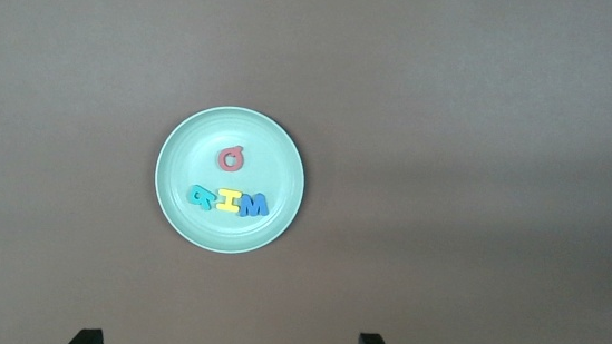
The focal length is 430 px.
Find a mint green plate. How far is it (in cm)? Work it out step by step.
Position in the image: (271, 173)
Endpoints: (155, 179), (303, 179)
Span in the image = 303 - 155 = 148 px
Real span ≈ 19.9 cm
Depth = focal length · real span / span in the image = 430 · 19.9 / 148 = 57.8 cm
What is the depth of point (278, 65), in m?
0.574
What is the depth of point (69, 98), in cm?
58.7
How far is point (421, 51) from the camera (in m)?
0.567
